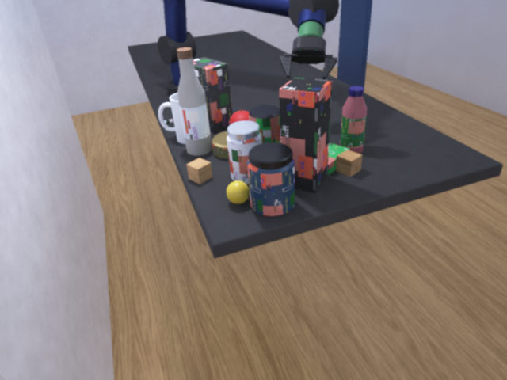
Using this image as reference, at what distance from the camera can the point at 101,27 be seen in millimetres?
3506

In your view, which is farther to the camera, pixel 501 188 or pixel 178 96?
pixel 501 188

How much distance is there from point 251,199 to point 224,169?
0.558ft

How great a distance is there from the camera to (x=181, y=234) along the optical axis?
213.4 centimetres

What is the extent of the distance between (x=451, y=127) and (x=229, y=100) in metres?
2.615

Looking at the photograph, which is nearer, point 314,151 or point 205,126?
point 314,151

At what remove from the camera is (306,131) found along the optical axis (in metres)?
0.683

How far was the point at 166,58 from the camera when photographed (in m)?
1.194

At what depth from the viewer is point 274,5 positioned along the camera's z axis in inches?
36.86

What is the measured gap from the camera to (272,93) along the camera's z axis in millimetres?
1232

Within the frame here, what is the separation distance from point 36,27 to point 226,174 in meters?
1.368

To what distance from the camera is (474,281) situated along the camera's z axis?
172.9 cm

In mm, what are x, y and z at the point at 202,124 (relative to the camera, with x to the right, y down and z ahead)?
(-114, -145, 870)

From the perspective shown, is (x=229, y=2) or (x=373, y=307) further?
(x=373, y=307)

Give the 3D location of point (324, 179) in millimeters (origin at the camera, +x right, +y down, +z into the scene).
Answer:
(141, -21, 774)

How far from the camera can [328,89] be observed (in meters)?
0.676

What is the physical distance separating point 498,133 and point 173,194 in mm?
2417
